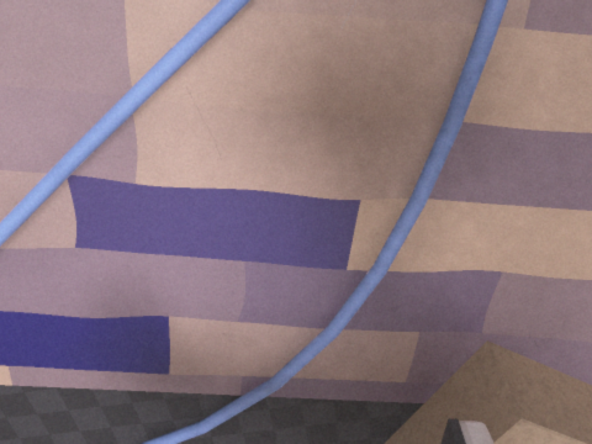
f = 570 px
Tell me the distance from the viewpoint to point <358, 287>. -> 0.217 m
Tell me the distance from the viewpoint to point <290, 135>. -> 0.186 m
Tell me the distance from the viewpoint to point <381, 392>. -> 0.255 m
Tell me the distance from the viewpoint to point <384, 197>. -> 0.200 m
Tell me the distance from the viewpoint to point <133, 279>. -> 0.216 m
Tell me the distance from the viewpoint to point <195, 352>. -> 0.238 m
